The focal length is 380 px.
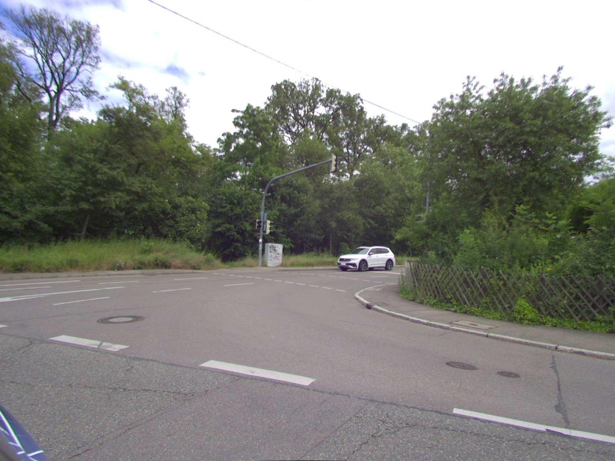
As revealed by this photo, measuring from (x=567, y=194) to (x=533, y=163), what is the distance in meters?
1.86

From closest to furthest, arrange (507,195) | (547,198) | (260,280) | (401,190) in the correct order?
(547,198), (507,195), (260,280), (401,190)

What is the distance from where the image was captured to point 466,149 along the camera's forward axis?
12878mm

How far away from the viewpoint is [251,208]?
1116 inches

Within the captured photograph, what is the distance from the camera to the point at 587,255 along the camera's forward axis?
840cm

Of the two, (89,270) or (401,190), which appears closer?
(89,270)

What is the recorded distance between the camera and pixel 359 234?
3784 centimetres

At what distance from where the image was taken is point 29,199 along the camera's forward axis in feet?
67.1

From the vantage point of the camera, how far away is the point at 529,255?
33.2ft

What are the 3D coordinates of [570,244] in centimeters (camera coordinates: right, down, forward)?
(631, 32, 919)

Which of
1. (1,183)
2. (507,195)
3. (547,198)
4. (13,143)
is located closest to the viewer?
(547,198)

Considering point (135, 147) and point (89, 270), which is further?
point (135, 147)

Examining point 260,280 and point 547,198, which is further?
point 260,280

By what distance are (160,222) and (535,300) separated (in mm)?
21542

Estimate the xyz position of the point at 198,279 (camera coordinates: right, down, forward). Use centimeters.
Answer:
(-482, 212, 1704)

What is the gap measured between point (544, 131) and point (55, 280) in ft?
60.3

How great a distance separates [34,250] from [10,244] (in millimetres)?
2460

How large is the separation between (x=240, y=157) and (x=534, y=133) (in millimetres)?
23604

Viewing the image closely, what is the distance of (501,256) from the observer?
33.1 ft

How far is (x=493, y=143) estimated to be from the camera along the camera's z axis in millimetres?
12424

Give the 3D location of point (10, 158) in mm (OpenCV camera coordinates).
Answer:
(-15250, -3582, 19712)

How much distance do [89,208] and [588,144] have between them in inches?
891

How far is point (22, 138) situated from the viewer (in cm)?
2013
